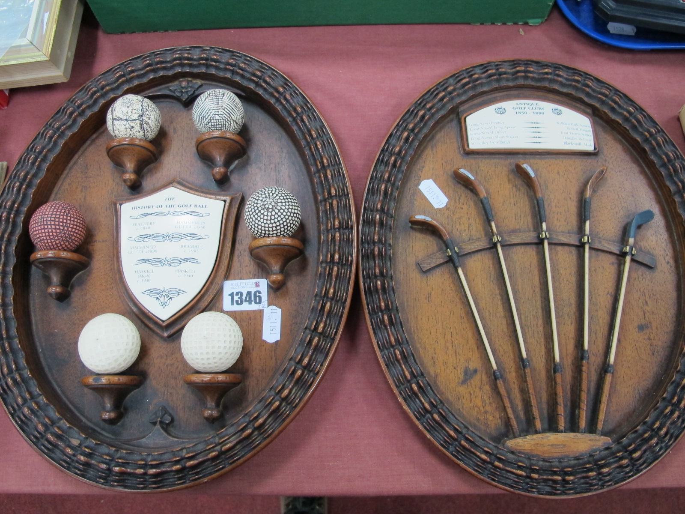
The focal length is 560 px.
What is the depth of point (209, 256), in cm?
41.0
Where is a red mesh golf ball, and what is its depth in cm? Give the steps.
Position in the image: (58, 227)
Opposite edges: (29, 229), (85, 225)
Span in the image = sqrt((85 - 29)^2 + (229 - 225)^2) = 56 px
Real span ≈ 4.1 cm
Distance from the camera = focal length * real span / span in the image = 560 * 4.1 / 56 = 41.0 cm
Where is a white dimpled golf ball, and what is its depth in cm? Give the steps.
Position in the image: (109, 344)
Opposite edges: (83, 361), (135, 326)
Span in the image = sqrt((135 - 83)^2 + (361 - 326)^2) = 63 px
Real span ≈ 4.2 cm
Distance from the camera = focal length * real span / span in the image = 560 * 4.2 / 63 = 37.3 cm
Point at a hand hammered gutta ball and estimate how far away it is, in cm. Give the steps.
Position in the image: (212, 342)
Opposite edges: (187, 360), (236, 323)
Span in the image = sqrt((236 - 187)^2 + (360 - 323)^2) = 61 px
Real span ≈ 4.1 cm
Distance from the camera = focal length * real span / span in the image = 560 * 4.1 / 61 = 37.6 cm
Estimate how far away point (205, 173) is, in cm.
44.0
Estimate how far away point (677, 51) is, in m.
0.515
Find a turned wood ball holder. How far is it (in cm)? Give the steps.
Position in the image: (112, 393)
Opposite edges: (109, 424), (114, 375)
Span in the image = sqrt((114 - 109)^2 + (424 - 375)^2) = 49 px
Real span ≈ 3.4 cm
Distance from the camera = focal length * real span / span in the image = 560 * 3.4 / 49 = 38.9 cm
